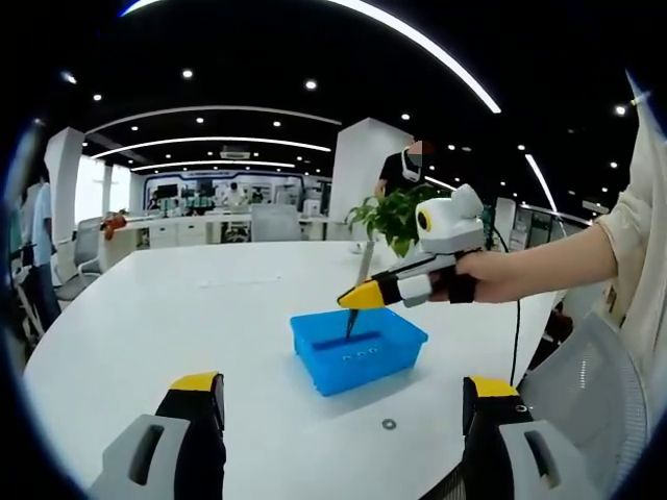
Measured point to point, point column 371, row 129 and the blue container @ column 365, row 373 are 3.25 m apart.
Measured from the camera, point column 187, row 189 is 3.90 m away.
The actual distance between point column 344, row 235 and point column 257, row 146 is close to 3.33 m.
